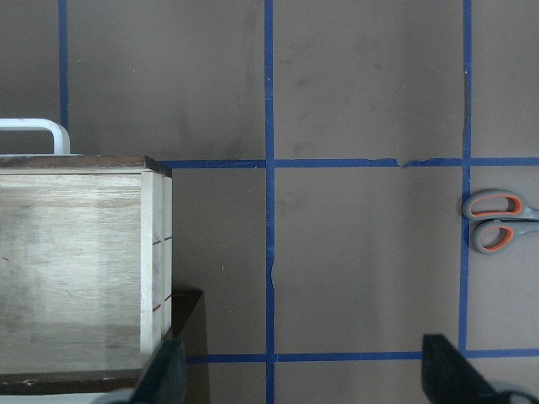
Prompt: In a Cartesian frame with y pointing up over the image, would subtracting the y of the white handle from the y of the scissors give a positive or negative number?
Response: negative

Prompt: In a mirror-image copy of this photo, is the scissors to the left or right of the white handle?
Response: left

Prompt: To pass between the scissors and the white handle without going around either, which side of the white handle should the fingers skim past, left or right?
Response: right

